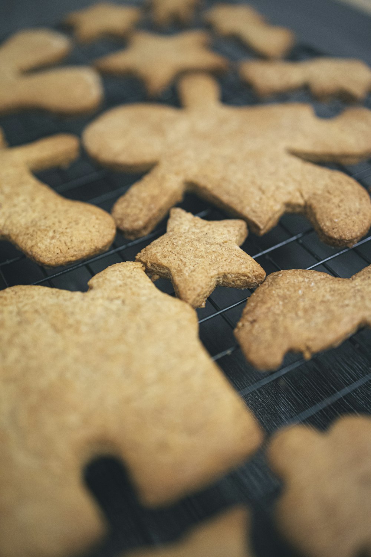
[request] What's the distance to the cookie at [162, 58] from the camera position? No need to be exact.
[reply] That's 13 inches.
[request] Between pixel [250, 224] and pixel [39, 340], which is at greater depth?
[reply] Pixel [250, 224] is farther.
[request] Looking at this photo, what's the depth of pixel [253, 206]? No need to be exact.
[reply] Around 11 inches.
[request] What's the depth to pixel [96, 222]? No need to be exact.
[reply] 10 inches from the camera.
